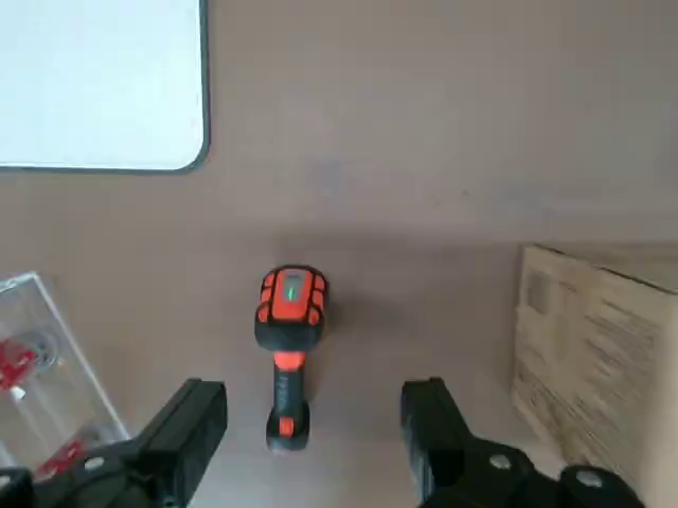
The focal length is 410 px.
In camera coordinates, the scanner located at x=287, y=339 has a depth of 16 in.
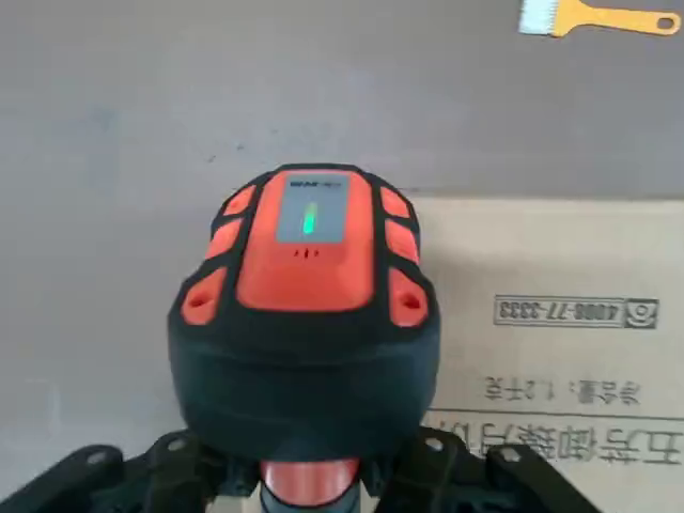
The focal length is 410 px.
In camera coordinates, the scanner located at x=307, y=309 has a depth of 3 in.
